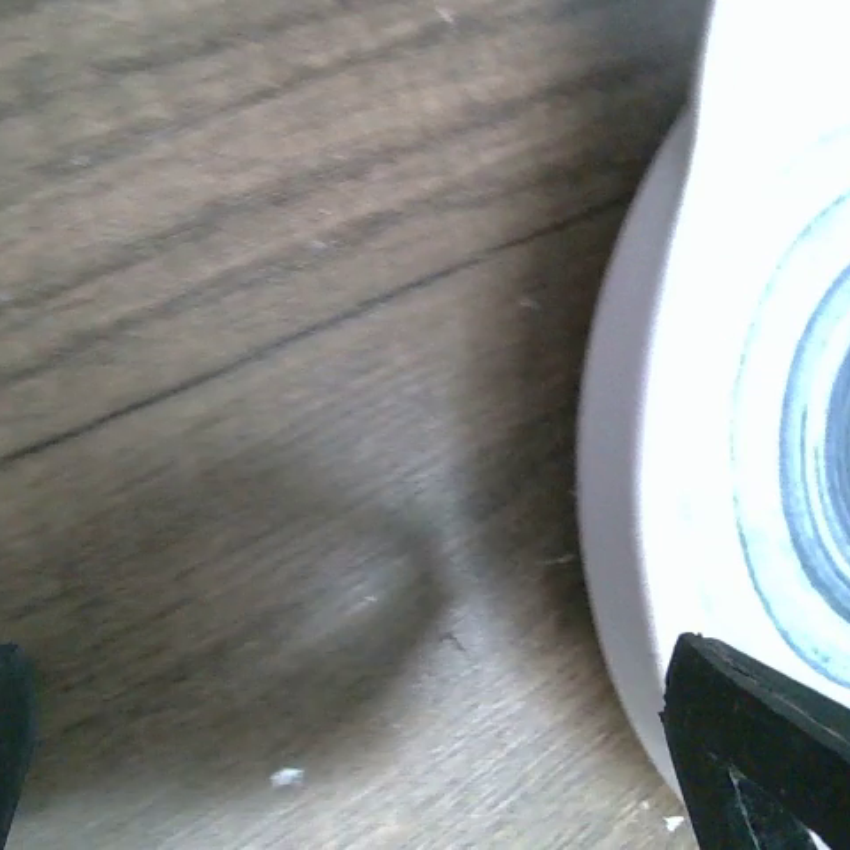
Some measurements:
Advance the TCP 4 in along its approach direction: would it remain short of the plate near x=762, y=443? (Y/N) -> N
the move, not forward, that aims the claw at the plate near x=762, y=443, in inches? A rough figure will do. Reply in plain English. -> 3 in right and 1 in up, then it's aligned.
